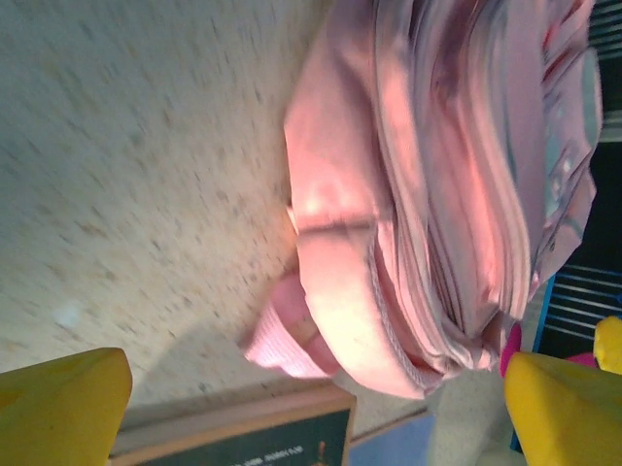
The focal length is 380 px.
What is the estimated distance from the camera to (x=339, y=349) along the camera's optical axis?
0.194m

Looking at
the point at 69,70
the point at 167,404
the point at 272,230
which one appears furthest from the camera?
the point at 272,230

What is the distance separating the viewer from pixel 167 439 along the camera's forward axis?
0.159 metres

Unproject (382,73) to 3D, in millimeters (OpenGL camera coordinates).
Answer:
(31, 68, -161)

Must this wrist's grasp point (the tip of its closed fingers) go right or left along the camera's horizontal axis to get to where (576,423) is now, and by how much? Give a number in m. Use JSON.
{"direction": "right", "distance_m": 0.048}

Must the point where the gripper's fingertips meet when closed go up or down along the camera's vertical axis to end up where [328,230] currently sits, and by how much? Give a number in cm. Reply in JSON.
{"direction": "up", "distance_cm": 3.5}

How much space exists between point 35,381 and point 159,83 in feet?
0.380

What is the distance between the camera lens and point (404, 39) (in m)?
0.160

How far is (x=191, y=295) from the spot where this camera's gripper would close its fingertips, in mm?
95

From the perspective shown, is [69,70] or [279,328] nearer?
[69,70]

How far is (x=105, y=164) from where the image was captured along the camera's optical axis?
0.455 feet

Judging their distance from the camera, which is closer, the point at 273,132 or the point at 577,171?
the point at 273,132

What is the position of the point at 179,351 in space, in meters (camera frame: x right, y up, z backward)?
(-0.060, -0.054, -0.170)

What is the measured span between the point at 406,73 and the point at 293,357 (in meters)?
0.147

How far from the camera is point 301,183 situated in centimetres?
18.5

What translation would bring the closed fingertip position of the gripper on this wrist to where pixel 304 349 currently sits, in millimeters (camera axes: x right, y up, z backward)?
(-5, -28, -108)

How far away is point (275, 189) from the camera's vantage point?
0.195 metres

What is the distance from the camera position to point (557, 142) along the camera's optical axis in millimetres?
360

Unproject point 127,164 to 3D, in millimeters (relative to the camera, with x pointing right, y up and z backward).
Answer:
(-70, 26, -144)

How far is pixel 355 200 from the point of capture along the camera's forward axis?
0.170 meters

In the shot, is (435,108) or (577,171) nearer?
(435,108)

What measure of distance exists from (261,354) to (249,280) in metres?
0.039

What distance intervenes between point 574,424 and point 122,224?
0.149 metres

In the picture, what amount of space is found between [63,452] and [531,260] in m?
0.227

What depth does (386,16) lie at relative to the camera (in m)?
0.164

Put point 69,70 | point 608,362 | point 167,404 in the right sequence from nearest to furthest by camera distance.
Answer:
point 69,70 → point 167,404 → point 608,362

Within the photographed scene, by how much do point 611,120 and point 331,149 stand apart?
70.3 centimetres
